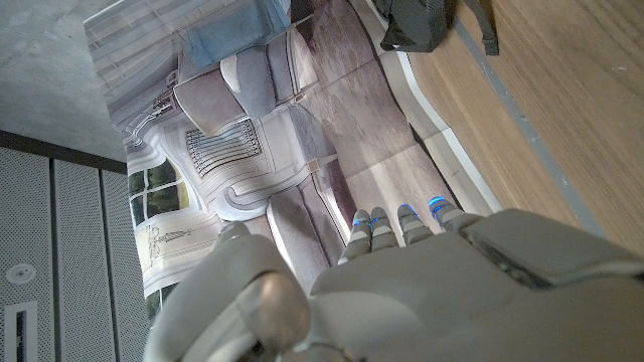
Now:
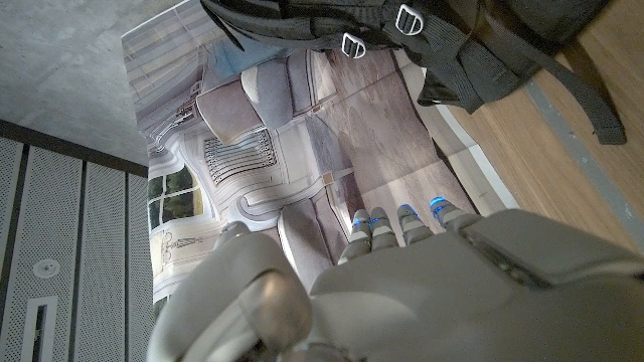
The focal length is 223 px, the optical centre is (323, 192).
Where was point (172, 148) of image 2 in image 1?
[151, 141]
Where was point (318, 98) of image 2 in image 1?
[300, 86]
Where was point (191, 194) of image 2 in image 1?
[175, 188]
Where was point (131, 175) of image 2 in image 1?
[104, 171]
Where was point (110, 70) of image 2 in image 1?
[72, 59]
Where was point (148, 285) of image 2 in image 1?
[136, 281]
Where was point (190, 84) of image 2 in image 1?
[165, 74]
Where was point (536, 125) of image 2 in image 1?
[497, 109]
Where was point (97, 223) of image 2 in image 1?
[72, 224]
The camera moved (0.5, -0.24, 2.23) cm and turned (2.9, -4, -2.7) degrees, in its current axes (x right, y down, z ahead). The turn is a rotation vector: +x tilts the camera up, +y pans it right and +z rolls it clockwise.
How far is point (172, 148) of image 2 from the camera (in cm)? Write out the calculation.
Same point in image 1: (151, 141)
Lens distortion: small
Without the rotation = (151, 141) rotated by (-2.9, 4, 2.7) degrees = (178, 148)
Shift in x = 178 - 172 = 6 px, too small to triangulate
Depth ~ 67.8 cm
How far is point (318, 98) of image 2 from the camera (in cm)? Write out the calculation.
Same point in image 1: (300, 86)
Lens distortion: small, but non-square pixels can throw off triangulation
Depth ~ 56.0 cm
